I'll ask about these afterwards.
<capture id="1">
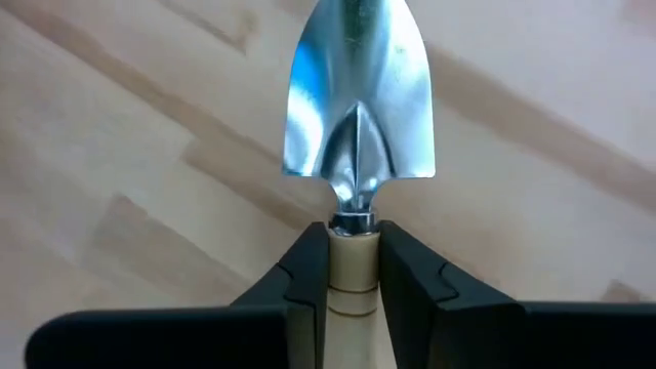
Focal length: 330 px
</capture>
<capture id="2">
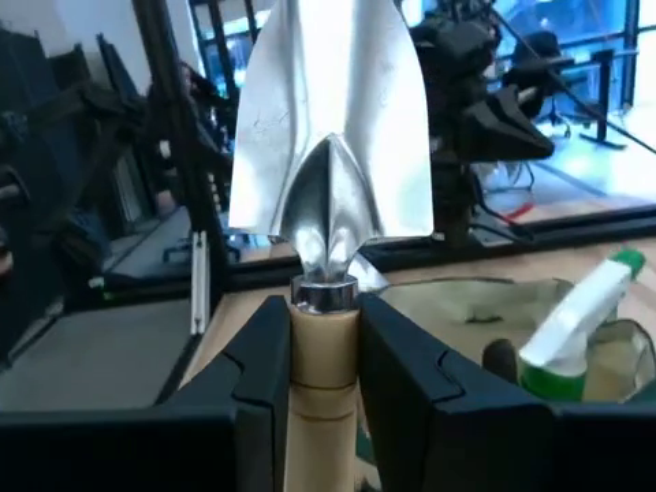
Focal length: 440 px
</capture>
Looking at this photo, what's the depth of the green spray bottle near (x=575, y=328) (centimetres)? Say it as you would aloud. twenty-four centimetres
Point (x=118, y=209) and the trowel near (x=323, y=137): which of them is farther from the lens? point (x=118, y=209)
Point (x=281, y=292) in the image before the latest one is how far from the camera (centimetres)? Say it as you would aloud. six centimetres
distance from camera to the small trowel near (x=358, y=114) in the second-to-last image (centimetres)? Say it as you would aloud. ten centimetres
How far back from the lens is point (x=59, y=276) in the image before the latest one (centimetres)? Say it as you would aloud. sixteen centimetres
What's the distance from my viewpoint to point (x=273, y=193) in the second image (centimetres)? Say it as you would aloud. ten centimetres
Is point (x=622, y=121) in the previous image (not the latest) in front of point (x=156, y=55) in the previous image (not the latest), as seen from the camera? yes
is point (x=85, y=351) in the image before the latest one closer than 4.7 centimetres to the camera yes
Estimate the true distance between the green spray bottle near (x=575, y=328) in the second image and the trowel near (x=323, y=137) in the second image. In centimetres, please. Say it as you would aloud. twenty centimetres
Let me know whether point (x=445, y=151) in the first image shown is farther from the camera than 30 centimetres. no
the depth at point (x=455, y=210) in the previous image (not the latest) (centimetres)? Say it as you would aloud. fourteen centimetres
